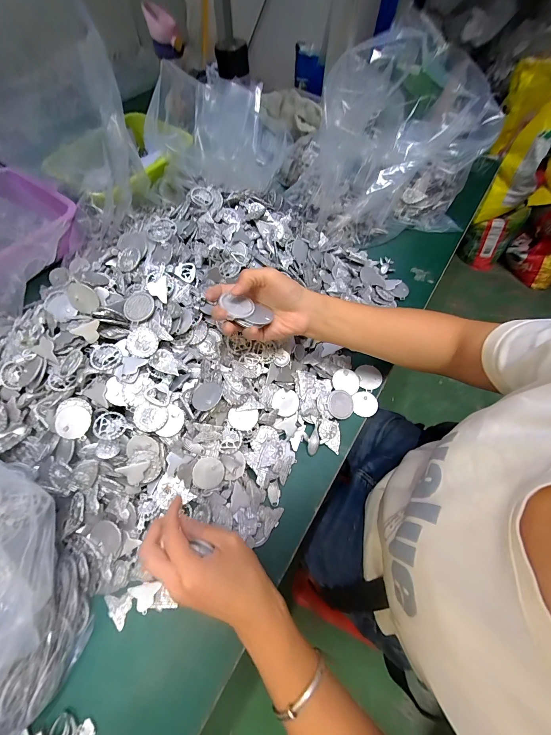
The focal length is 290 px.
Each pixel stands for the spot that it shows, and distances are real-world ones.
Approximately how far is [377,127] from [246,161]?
296 millimetres

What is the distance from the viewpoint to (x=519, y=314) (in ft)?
5.084

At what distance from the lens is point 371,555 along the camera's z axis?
0.395m

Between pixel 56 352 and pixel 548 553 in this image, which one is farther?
pixel 56 352

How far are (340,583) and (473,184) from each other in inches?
36.15

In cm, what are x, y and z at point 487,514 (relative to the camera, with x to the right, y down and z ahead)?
(15.6, 10.8, 21.6)

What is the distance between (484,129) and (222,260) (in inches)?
21.75

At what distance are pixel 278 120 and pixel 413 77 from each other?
327 millimetres

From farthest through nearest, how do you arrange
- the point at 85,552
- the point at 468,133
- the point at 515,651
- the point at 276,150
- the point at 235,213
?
the point at 276,150, the point at 468,133, the point at 235,213, the point at 85,552, the point at 515,651

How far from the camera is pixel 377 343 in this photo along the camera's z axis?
0.371 metres

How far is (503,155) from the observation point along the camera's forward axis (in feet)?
3.981

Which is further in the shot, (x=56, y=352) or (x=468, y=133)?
(x=468, y=133)

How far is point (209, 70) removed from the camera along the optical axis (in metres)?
0.715

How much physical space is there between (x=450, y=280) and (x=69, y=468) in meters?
1.753

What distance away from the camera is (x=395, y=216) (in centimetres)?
59.9

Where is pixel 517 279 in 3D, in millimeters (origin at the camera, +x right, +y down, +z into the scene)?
(1284, -469, 1564)

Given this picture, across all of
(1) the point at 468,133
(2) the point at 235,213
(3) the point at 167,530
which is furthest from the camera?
(1) the point at 468,133

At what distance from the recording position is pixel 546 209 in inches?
53.64

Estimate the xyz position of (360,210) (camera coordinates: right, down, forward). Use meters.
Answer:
(0.153, -0.283, 0.531)

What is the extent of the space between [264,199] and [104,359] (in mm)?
461

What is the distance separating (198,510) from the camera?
0.346 metres

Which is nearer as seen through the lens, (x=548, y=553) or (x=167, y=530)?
(x=548, y=553)

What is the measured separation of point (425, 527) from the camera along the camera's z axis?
24.2 centimetres
